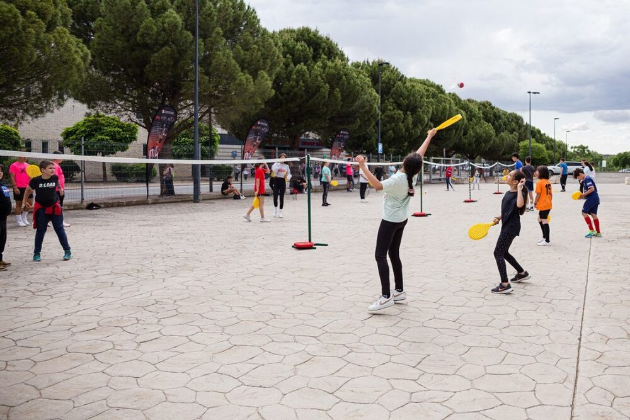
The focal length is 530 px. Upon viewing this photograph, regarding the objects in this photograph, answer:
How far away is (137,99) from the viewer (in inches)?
943

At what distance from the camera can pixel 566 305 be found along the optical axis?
19.7 ft

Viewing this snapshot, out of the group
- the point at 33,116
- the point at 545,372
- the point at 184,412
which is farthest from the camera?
the point at 33,116

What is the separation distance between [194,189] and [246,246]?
1335 cm

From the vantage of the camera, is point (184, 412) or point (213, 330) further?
point (213, 330)

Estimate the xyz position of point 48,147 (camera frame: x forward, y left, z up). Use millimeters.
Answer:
(41719, 21061, 4923)

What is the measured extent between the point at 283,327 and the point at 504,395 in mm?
2249

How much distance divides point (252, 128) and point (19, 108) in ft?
34.5

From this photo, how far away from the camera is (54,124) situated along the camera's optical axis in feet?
154

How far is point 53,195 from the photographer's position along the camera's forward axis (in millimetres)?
8734

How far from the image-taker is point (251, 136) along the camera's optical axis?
86.1 ft

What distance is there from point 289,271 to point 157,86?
61.0 ft

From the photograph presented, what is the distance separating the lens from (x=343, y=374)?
406cm

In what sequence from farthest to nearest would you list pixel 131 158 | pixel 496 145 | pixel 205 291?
pixel 496 145
pixel 131 158
pixel 205 291

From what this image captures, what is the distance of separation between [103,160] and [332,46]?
24980 millimetres

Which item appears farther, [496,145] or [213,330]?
[496,145]

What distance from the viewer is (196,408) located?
3.50 metres

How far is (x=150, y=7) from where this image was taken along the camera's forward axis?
883 inches

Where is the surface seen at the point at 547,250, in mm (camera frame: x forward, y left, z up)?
(9828, -4329, -750)

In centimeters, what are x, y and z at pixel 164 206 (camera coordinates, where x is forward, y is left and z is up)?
(2109, 600, 15)

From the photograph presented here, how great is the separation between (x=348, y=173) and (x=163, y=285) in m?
25.2

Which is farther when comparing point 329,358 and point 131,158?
point 131,158

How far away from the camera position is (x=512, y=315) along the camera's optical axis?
18.3 ft
